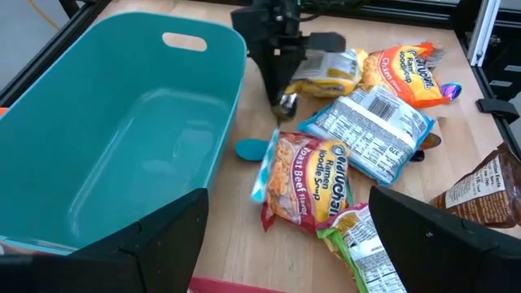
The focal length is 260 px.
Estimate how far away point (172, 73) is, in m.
0.39
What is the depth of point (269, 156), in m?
0.32
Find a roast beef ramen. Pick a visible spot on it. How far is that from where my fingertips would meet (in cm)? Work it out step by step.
Where the fingertips would meet: pixel (287, 195), depth ~ 11.0 cm
Roast beef ramen: pixel (303, 181), depth ~ 29.2 cm
Ahead = object depth - fingertip depth = 29.2 - 11.0 = 18.2 cm
Right of the fingertips ~ 3.5 cm
Down from the fingertips ~ 1.6 cm
Distance = sqrt(ahead**2 + right**2 + down**2) = sqrt(18.2**2 + 3.5**2 + 1.6**2) = 18.6 cm
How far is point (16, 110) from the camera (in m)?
0.24
